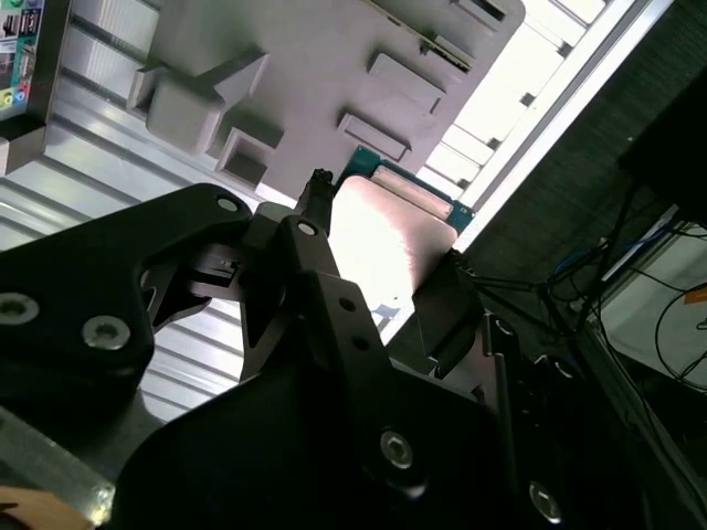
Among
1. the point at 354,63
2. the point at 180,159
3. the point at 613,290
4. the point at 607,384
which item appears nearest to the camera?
the point at 354,63

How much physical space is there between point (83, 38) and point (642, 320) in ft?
4.907

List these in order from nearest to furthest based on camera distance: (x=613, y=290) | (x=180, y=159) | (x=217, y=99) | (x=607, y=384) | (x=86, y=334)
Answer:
(x=86, y=334), (x=217, y=99), (x=180, y=159), (x=607, y=384), (x=613, y=290)

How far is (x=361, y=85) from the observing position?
1.050 ft

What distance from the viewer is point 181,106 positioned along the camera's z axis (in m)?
0.196

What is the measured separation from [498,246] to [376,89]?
1.118 m

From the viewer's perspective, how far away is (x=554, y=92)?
0.325 metres

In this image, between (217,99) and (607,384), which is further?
(607,384)

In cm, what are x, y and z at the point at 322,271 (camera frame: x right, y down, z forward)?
(-0.6, 0.2, 9.5)

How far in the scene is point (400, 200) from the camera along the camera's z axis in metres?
0.135

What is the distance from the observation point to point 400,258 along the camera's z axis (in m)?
0.147

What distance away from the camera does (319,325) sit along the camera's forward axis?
0.265 feet

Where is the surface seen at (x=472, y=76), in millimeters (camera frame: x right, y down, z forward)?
(87, -134, 313)

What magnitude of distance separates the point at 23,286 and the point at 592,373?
1.170 metres

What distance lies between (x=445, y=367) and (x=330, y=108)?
255 millimetres

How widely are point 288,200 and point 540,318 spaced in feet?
3.833

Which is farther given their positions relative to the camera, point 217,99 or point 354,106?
point 354,106

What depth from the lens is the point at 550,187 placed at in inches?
48.74

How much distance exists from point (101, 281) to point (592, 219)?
4.712ft

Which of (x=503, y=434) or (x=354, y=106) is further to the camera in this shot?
(x=354, y=106)

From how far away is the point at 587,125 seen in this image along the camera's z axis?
44.83 inches

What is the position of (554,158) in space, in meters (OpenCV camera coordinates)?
(0.554, -0.286, 1.193)

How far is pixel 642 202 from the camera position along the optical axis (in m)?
1.237
